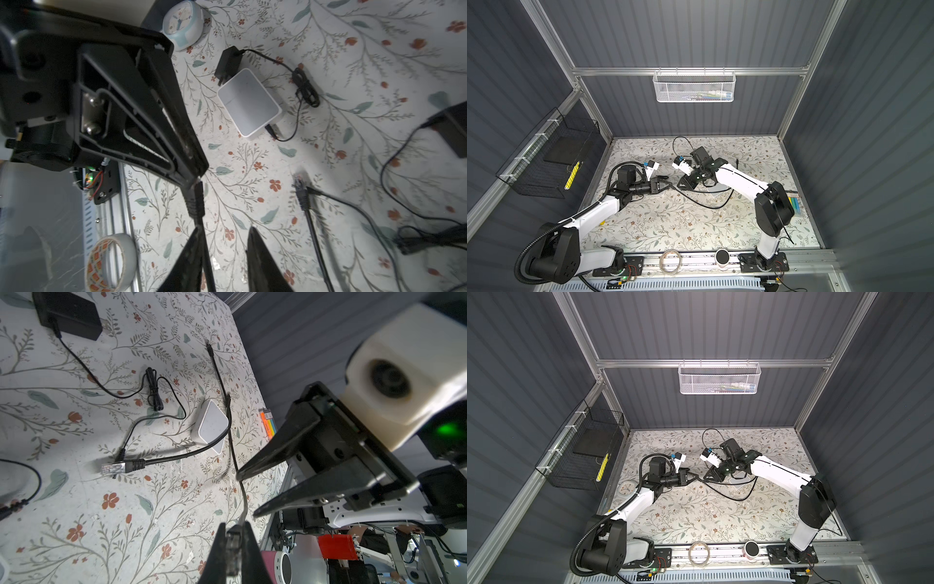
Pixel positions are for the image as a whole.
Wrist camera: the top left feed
Is the power lead at pixel x=270, y=131 less than 90 millimetres away from the gripper tips or not?
No
